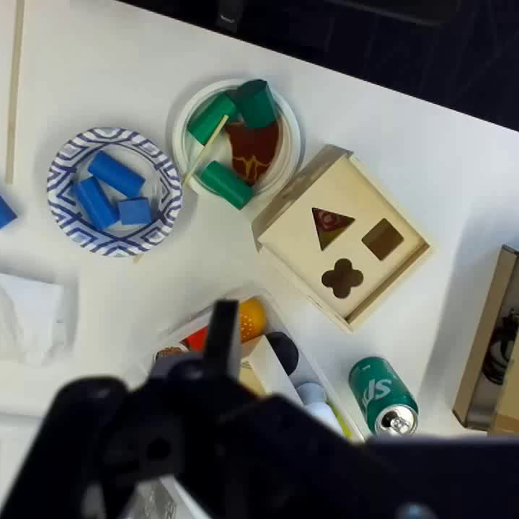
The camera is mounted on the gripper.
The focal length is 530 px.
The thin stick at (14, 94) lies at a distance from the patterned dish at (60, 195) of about 4.9 in.
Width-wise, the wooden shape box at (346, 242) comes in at 7.0 in.
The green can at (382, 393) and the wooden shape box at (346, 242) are 8.1 in apart.
